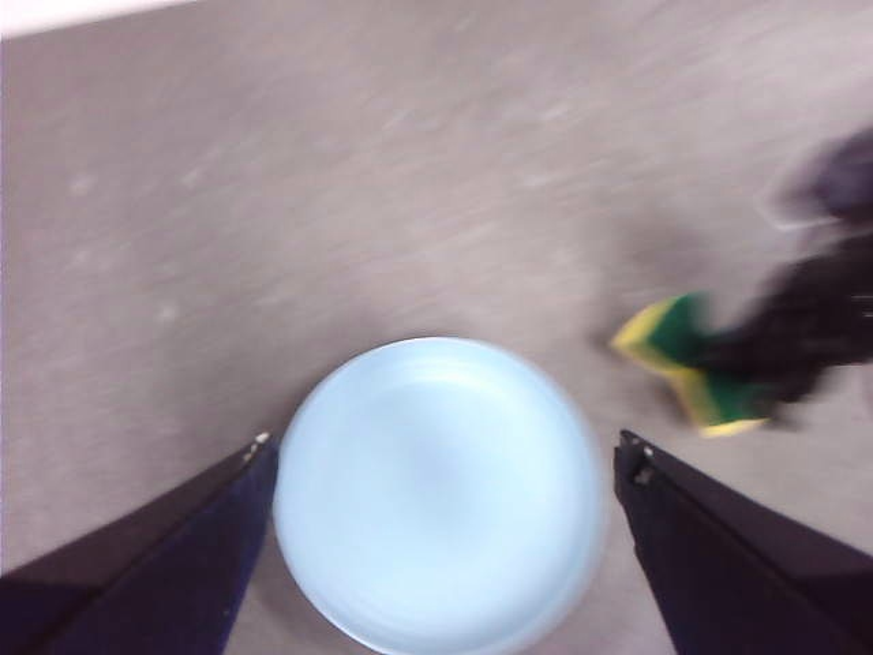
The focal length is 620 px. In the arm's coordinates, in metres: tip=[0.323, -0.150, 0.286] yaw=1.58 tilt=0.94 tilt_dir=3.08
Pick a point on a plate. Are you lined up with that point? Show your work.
Plate: pixel (438, 505)
Spot straight below the gripper: (405, 644)
Gap right in the image ≈ 0.019 m
Gap up in the image ≈ 0.080 m
Image right, in the arm's axes = (cos(yaw), sin(yaw)) = (cos(1.58), sin(1.58)) = (-0.009, 1.000)
Image up, in the arm's axes = (-sin(yaw), cos(yaw)) = (-1.000, -0.009)
Move = gap right × image right + gap up × image up = 0.019 × (-0.009, 1.000) + 0.080 × (-1.000, -0.009) = (-0.080, 0.018) m
New position = tip + move = (0.323, -0.150) + (-0.080, 0.018) = (0.243, -0.132) m
Distance to move = √((-0.080)² + 0.018²) = 0.082 m
Lined up (within 0.02 m)? 0.082 ≥ 0.02, so no
